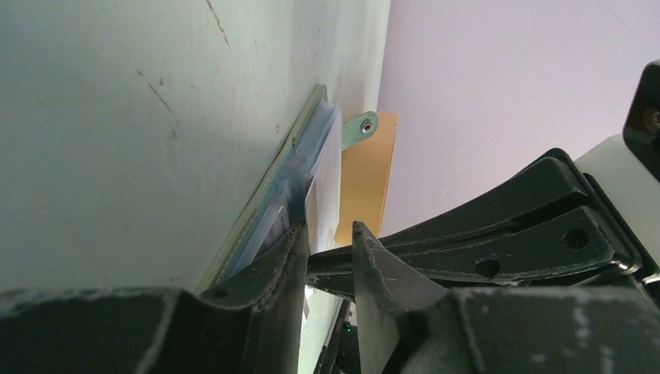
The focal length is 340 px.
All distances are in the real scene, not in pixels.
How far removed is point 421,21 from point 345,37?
476 millimetres

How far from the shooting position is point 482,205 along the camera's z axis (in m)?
0.152

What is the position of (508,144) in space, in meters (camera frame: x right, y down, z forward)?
(0.348, -0.086, 0.654)

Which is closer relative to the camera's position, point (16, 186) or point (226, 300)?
point (16, 186)

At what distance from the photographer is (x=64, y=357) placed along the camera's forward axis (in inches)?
1.18

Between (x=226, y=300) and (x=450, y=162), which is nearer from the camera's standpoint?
(x=226, y=300)

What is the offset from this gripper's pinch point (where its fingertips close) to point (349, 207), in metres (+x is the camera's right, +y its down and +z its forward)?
(0.016, -0.002, 0.118)

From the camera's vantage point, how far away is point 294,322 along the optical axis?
0.099 meters

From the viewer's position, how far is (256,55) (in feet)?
0.353

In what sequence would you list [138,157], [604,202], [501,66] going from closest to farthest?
[138,157], [604,202], [501,66]

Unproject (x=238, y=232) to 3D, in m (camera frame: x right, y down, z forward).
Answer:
(-0.031, 0.015, 0.111)

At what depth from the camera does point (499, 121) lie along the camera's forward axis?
0.649 metres

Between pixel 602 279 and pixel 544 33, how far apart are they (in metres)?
0.643

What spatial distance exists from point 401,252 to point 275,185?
0.214ft

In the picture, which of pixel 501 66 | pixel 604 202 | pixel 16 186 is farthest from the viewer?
pixel 501 66

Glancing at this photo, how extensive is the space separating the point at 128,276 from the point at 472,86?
69.2 cm

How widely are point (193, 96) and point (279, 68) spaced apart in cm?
5.6

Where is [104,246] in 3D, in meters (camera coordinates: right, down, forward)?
(-0.041, 0.011, 0.060)

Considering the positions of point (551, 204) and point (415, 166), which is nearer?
point (551, 204)

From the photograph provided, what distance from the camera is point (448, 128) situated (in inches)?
26.42

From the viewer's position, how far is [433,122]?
67.5 centimetres

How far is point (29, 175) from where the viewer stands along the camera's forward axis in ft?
0.149

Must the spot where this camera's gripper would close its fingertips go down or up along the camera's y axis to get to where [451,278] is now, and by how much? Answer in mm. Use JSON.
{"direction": "down", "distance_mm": 19}

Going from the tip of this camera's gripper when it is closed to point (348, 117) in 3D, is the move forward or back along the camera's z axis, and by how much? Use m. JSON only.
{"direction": "forward", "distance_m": 0.160}

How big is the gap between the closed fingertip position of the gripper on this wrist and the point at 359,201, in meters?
0.116

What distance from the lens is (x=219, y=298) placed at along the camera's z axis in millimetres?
70

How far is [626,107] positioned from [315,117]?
695mm
